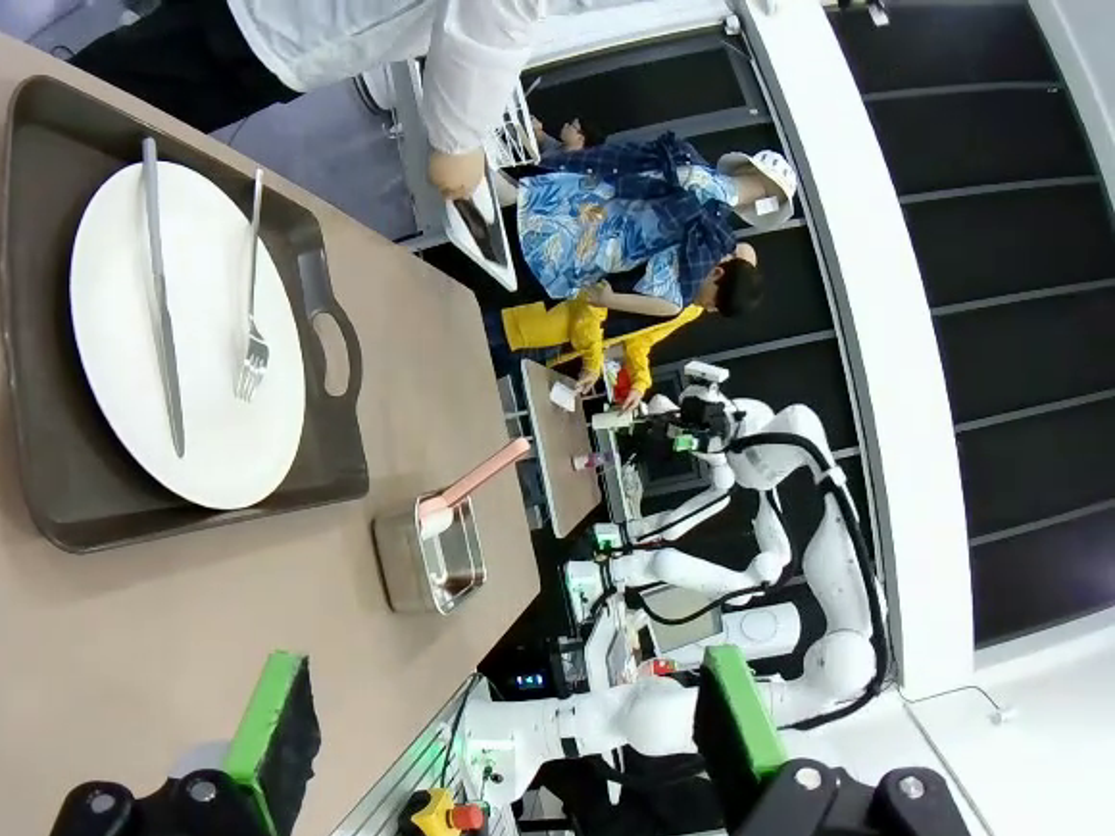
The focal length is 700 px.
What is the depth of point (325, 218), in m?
0.733
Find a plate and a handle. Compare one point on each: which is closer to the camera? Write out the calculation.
Plate: pixel (241, 446), depth ≈ 48.4 cm
Handle: pixel (520, 446), depth ≈ 72.7 cm
Comparison: 48.4 < 72.7
Closer to the camera: plate
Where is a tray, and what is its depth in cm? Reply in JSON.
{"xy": [91, 498], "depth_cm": 35.2}
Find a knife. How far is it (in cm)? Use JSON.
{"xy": [164, 341], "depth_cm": 41.7}
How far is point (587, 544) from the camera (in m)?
2.602
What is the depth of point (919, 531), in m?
4.159
